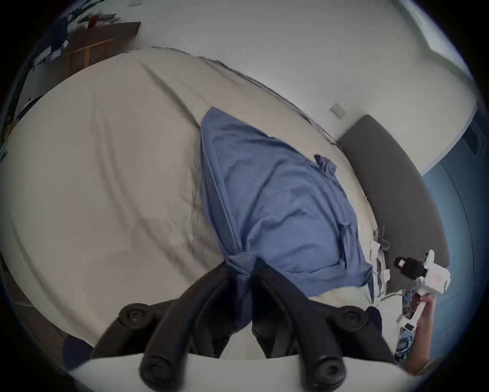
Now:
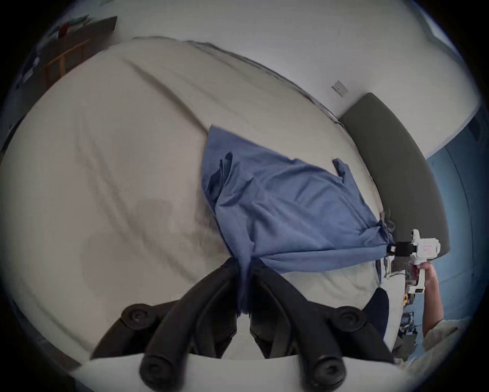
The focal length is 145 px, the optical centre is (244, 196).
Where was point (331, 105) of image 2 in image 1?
[329, 128]
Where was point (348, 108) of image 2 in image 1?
[345, 130]
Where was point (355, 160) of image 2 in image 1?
[349, 178]
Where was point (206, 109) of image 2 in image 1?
[202, 112]
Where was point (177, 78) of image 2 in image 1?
[183, 86]
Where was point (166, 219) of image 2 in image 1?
[148, 184]
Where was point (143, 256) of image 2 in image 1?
[119, 209]
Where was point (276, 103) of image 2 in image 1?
[271, 118]
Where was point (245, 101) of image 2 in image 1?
[240, 111]
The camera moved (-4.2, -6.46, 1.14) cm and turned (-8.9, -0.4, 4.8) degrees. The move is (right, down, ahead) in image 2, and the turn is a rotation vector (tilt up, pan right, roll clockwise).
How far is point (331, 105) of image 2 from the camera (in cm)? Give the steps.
Same point in image 1: (329, 128)
Lens distortion: too large to triangulate
Estimated depth ≈ 108.0 cm
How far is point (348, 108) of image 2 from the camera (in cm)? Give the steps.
Same point in image 1: (345, 130)
Lens distortion: too large to triangulate
Estimated depth ≈ 105.7 cm
